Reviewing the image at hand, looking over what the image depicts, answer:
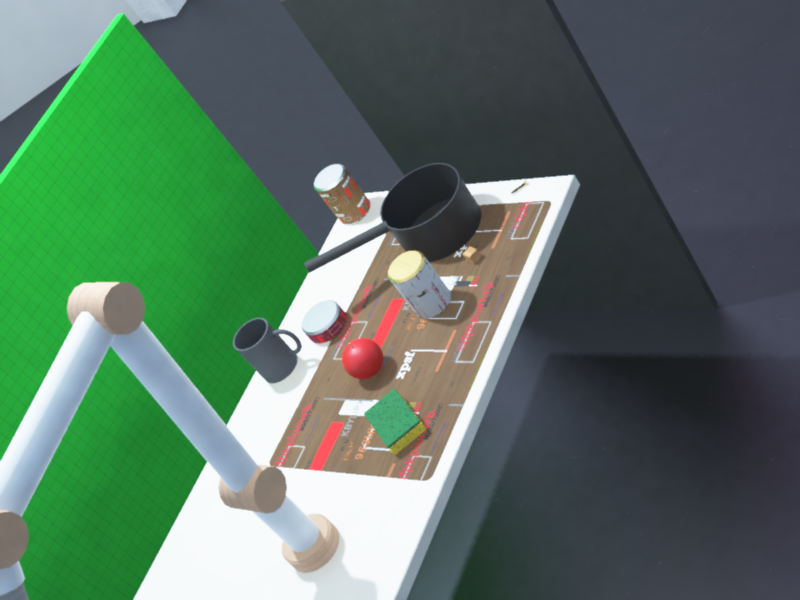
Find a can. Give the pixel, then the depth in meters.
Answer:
(324, 321), 2.419 meters

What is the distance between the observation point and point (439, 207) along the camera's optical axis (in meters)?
2.52

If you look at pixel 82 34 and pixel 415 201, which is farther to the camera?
pixel 82 34

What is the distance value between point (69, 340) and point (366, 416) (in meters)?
0.63

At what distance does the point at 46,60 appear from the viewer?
5537mm

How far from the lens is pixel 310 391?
7.753 ft

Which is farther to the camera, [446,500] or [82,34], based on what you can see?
[82,34]

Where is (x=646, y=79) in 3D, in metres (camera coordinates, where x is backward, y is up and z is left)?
(-3.490, 0.597, -0.667)

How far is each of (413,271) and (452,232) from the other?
167mm

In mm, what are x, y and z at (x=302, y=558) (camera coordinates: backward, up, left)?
(-2048, -411, 155)

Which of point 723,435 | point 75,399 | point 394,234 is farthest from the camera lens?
point 723,435

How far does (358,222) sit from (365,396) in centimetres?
48.8

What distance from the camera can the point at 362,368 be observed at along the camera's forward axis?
2260 mm

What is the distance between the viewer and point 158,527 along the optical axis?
2588 millimetres

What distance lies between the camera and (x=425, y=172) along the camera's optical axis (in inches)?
97.75

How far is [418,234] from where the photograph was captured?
2.38 meters

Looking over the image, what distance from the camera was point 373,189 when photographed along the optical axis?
12.513 feet

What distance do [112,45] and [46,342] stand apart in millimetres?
597
